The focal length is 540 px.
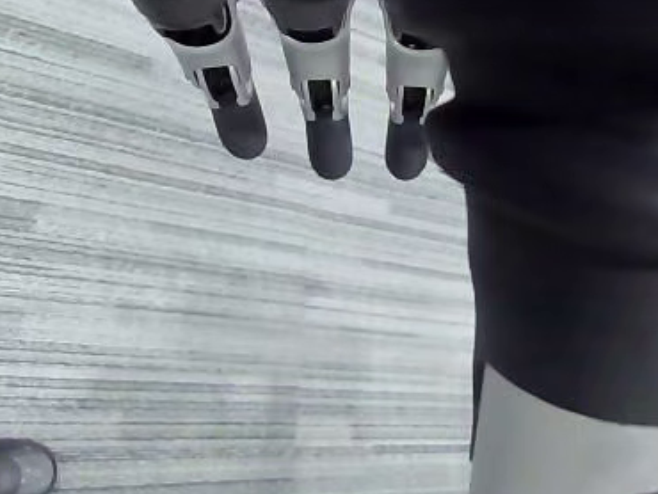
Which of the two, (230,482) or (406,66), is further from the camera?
(230,482)

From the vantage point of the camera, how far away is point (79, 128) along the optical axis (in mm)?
605

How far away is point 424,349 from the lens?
2.277 ft

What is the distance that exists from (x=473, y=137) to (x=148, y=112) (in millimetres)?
616

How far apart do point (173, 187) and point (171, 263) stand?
0.272ft

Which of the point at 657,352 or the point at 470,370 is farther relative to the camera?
the point at 470,370

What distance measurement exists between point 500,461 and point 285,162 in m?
0.608

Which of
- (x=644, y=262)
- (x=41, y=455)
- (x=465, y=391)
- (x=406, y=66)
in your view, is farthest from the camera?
(x=465, y=391)

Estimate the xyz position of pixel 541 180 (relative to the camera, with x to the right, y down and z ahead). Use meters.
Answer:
(0.024, -0.008, 0.059)

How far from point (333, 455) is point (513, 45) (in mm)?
636

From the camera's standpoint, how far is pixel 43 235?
1.910 feet

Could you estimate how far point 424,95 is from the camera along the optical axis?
15.0 centimetres

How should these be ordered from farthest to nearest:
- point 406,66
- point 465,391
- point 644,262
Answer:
point 465,391
point 406,66
point 644,262

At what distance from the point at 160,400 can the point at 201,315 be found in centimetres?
9.2

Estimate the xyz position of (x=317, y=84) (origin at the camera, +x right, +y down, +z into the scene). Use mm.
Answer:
(-3, -49, 166)

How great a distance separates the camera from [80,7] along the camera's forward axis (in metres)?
0.624

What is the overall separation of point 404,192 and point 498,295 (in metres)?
0.657

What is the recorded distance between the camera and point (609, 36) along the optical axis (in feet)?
0.168

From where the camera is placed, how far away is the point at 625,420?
6.7 cm

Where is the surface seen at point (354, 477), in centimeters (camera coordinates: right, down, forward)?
(3.2, 26.9, 63.9)

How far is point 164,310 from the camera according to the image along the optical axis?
0.602 m

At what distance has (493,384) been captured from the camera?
0.077 meters
